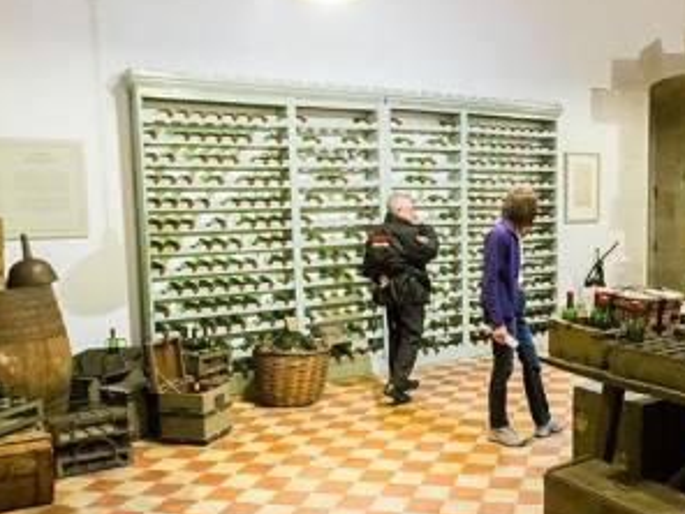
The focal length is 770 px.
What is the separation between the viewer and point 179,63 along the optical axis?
6448 mm

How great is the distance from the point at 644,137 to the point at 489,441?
503cm

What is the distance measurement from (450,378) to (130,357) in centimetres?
275

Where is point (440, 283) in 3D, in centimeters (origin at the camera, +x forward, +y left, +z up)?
(760, -100, -27)

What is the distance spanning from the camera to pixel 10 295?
4.87 meters

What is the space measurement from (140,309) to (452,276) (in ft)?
9.58

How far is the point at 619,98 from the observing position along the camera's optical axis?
8491mm

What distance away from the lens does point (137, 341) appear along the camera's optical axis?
21.2 ft

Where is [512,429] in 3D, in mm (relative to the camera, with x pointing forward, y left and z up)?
(5308, -1213, -1220)

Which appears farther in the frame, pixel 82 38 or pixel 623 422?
pixel 82 38

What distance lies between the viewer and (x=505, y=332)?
492 centimetres

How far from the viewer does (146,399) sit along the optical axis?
230 inches

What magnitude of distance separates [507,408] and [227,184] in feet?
9.51

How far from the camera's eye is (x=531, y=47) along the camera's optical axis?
26.1 feet

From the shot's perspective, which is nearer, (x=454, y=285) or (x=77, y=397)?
(x=77, y=397)

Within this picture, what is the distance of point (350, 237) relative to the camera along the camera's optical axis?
23.3ft

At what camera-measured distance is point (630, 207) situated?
8.69 m

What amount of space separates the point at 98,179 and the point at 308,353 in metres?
2.04

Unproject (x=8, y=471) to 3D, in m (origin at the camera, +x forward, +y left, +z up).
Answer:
(4.48, 1.74, -1.15)

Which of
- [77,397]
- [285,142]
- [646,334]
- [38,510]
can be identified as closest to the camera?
[646,334]

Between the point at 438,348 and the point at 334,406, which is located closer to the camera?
the point at 334,406

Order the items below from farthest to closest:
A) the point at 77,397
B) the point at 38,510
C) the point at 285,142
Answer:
the point at 285,142 → the point at 77,397 → the point at 38,510

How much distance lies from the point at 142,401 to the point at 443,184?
11.2 ft
